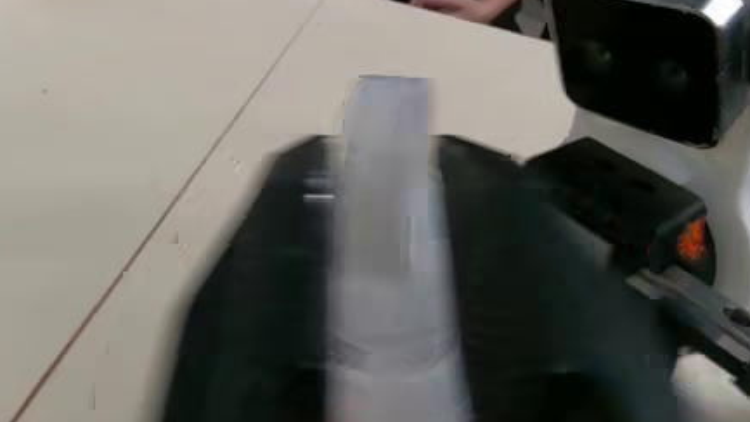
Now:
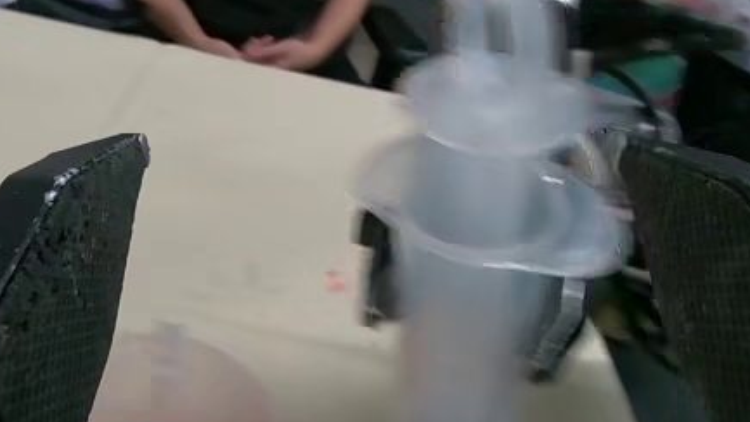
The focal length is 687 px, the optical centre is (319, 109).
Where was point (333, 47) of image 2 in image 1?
[503, 8]
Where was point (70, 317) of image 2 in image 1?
on the gripper
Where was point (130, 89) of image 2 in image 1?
[303, 27]
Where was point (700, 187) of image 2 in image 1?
on the gripper
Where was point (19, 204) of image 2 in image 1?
on the gripper
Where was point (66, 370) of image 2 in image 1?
on the gripper
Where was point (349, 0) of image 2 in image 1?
out of view
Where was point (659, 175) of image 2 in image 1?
on the gripper
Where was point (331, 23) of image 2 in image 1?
out of view
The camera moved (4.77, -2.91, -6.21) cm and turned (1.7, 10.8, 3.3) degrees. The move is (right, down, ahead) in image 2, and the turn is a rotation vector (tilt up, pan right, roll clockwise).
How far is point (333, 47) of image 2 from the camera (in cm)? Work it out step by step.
Same point in image 1: (503, 8)
Lens distortion: small
Without the rotation = (503, 8) rotated by (-1.7, -10.8, -3.3) degrees = (364, 25)
Parallax in x = 364 - 333 = 31 px
Pixels from centre = 364 - 319 = 45 px
Depth = (focal length · move right - pixels from centre · move ahead) / parallax = (687 · 4.77 - 45 · (-6.21)) / 31 = (3276.99 - (-279.45)) / 31 = 3556.44 / 31 = 114.7 cm
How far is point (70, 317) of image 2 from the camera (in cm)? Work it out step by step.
Same point in image 1: it moves with the camera, so can't triangulate
Depth ≈ 7.5 cm
